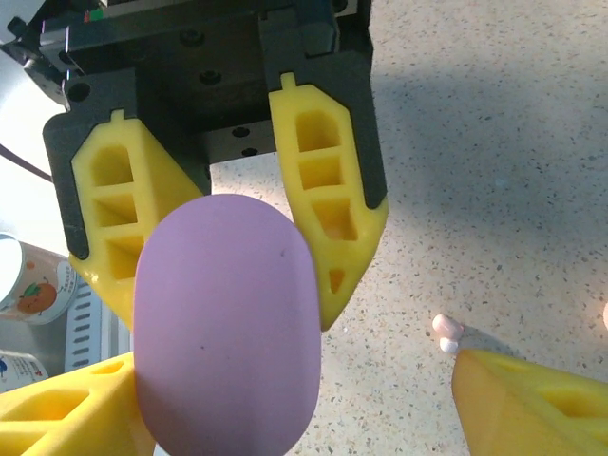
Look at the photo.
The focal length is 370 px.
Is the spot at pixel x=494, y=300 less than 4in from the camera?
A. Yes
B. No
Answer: B
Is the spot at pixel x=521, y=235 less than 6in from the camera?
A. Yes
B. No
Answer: B
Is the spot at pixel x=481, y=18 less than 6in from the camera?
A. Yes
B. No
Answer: B
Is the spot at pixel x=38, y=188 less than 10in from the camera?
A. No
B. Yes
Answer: A
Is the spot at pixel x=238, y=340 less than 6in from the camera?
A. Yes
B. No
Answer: A
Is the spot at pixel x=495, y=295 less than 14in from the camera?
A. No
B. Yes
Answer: B
